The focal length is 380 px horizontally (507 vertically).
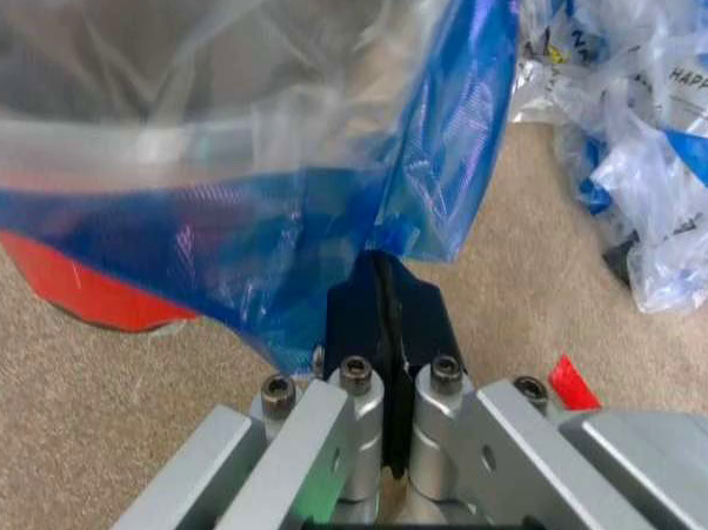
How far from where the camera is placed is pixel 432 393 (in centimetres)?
8.9

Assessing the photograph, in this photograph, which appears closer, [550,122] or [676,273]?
[676,273]

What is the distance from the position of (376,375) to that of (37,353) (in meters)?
0.412

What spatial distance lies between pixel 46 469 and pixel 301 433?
392 mm

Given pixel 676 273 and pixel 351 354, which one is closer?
pixel 351 354

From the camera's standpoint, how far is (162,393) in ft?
1.247

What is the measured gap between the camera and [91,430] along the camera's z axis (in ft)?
1.156

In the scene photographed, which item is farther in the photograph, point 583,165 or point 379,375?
point 583,165

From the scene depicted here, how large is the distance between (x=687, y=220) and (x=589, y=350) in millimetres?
177

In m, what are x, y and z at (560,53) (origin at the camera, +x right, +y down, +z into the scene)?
(0.357, -0.274, 0.672)

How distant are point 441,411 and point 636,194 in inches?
25.46

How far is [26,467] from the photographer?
33.0 cm

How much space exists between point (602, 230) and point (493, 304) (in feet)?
0.837

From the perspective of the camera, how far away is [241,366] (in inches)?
16.16

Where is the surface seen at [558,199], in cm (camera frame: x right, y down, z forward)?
(33.5, -8.1, 63.4)

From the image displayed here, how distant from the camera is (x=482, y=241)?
56.4 centimetres

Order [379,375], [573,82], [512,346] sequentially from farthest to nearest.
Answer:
[573,82] > [512,346] > [379,375]

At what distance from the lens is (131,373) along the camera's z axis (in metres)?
0.377

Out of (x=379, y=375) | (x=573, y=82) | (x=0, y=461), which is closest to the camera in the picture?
(x=379, y=375)

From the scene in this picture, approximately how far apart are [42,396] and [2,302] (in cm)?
8.4

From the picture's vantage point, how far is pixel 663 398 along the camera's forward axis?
0.581 meters

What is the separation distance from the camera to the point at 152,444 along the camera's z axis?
1.190 feet

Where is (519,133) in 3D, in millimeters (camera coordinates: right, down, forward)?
(279, -166, 652)
